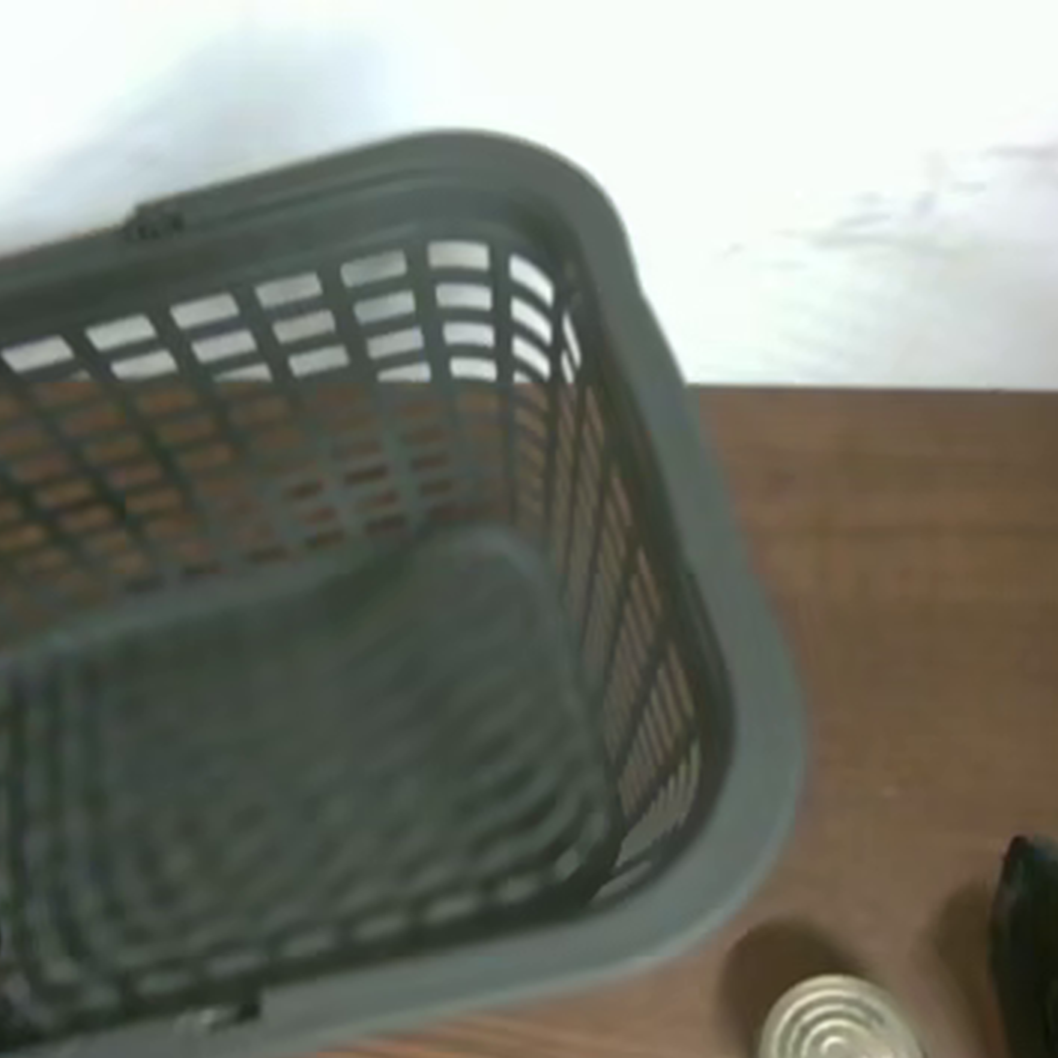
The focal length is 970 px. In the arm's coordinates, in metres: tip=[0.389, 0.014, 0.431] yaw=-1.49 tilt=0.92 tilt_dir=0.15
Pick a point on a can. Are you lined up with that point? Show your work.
Can: at (838, 1032)
Spot straight below the gripper: (559, 987)
Error right in the image: about 0.118 m
Error up in the image: about -0.006 m
Image right, in the arm's axes = (cos(yaw), sin(yaw)) = (cos(-1.49), sin(-1.49)) = (0.081, -0.997)
Image up, in the arm's axes = (-sin(yaw), cos(yaw)) = (0.997, 0.081)
Move = error right * image right + error up * image up = 0.118 * (0.081, -0.997) + (-0.006) * (0.997, 0.081) = (0.004, -0.118) m
Goal = tip + move = (0.389, 0.014) + (0.004, -0.118) = (0.393, -0.104) m
Length of the move = sqrt(0.004^2 + (-0.118)^2) = 0.118 m
Lined up (within 0.02 m)? 0.118 >= 0.02, so no
